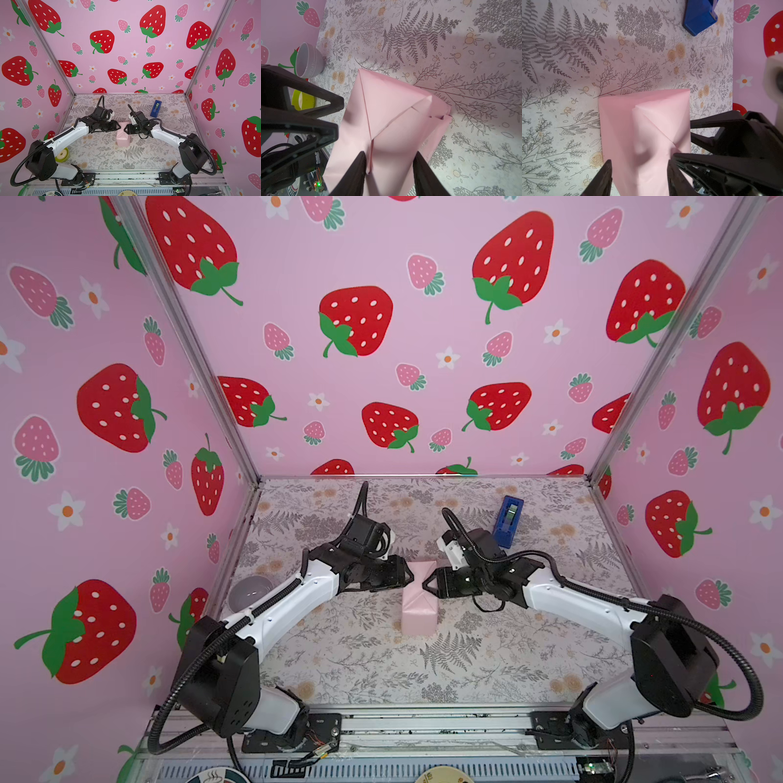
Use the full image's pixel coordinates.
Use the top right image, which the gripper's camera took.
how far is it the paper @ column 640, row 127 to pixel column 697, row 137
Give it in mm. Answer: 111 millimeters
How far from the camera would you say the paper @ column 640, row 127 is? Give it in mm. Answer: 93 millimeters
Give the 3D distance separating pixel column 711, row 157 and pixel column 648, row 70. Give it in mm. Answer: 196 millimeters
